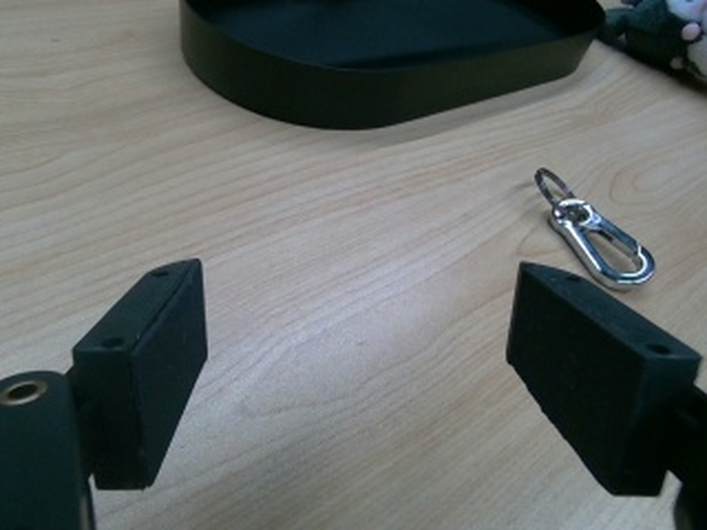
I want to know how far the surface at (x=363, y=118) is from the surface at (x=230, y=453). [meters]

approximately 0.167m

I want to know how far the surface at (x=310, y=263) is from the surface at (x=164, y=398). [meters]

approximately 0.103m

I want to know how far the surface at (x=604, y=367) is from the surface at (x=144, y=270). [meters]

approximately 0.137m

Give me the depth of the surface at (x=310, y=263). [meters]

approximately 0.175m

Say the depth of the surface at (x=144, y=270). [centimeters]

approximately 15.7cm

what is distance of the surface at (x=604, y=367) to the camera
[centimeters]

approximately 7.5cm

